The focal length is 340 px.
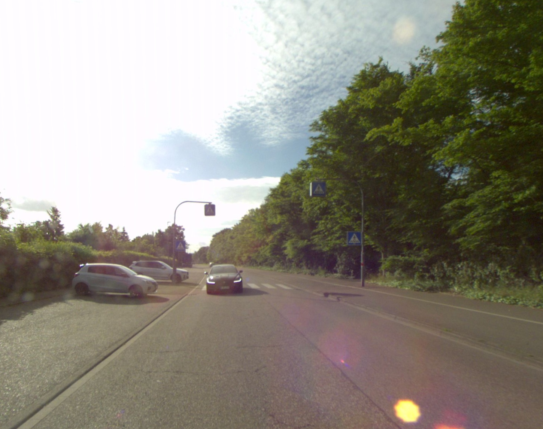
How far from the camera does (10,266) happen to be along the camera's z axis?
12229 mm

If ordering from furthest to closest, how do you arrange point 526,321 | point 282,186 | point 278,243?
point 278,243
point 282,186
point 526,321

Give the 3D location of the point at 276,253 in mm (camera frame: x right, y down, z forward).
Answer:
(416, 6237, 52968)

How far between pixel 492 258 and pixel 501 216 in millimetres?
1644

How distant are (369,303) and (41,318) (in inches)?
440

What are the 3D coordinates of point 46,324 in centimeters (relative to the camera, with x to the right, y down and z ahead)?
(-605, 290, 814)

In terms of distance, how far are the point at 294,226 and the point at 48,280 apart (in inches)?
1165

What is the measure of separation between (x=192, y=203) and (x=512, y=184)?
18458 millimetres

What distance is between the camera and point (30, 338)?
264 inches

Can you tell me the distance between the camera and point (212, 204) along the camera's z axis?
2523 centimetres

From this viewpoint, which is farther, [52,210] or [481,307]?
[52,210]

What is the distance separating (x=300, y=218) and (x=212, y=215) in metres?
18.3

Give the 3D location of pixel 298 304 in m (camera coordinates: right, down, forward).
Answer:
(0.95, 3.45, 12.85)

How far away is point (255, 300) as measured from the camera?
13944mm

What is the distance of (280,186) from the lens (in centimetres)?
4068

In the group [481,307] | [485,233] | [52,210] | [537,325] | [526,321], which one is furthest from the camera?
[52,210]

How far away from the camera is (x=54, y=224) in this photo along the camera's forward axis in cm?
7103

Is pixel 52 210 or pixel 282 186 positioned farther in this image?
pixel 52 210

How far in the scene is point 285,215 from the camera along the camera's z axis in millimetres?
40168

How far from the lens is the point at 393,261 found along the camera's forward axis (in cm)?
1964

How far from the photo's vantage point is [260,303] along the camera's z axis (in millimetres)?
12813

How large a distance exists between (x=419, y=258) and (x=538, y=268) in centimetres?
681
